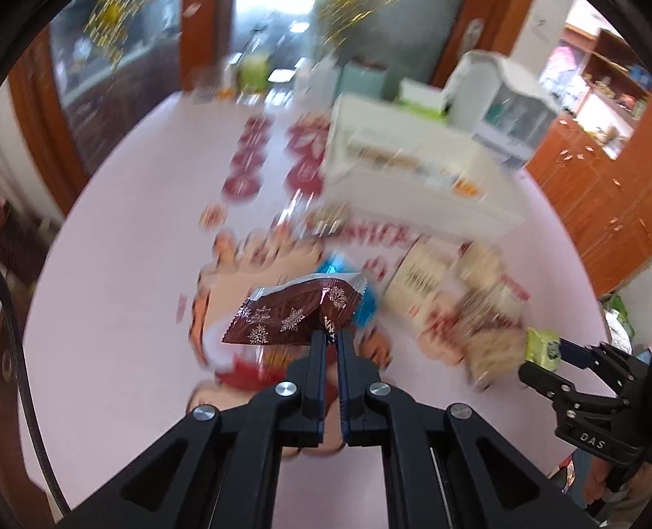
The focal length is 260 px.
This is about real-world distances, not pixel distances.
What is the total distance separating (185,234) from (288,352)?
18.9 centimetres

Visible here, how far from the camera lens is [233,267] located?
274 mm

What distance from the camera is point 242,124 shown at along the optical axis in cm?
44.3

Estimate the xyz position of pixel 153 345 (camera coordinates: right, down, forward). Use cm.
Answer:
(-17.2, 7.9, 20.9)

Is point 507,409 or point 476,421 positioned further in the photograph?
point 507,409

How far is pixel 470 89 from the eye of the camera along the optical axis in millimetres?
472

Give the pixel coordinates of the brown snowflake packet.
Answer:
[297, 314]

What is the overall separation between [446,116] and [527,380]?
0.702m

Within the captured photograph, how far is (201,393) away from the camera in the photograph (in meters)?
0.197

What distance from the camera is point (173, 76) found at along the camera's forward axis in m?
0.508

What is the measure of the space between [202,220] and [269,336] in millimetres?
232

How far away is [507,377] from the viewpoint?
25.8 cm

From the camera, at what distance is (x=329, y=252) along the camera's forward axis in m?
0.309

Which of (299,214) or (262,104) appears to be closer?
(299,214)

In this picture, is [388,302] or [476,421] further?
[388,302]

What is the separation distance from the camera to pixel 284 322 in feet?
0.427

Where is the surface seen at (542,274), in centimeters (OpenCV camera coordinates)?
(42.8, 1.7, 38.7)

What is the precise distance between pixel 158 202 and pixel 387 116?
424mm
